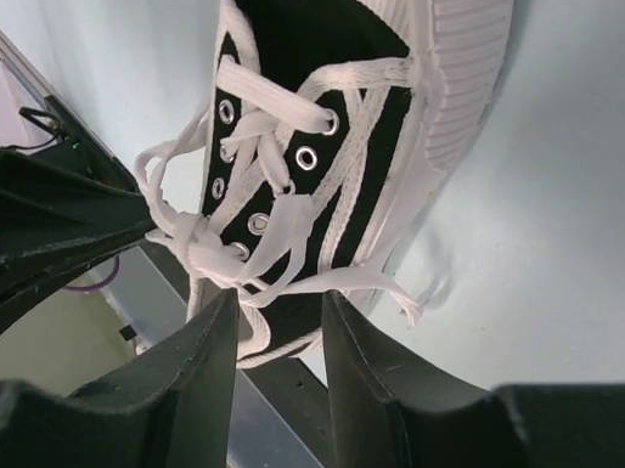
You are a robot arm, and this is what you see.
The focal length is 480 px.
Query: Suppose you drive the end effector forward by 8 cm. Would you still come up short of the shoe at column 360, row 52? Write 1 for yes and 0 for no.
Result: 0
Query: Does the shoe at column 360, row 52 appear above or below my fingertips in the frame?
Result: above
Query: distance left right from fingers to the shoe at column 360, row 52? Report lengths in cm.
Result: 2.3 cm to the right
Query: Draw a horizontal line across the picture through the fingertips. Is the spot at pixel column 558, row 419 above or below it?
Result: below
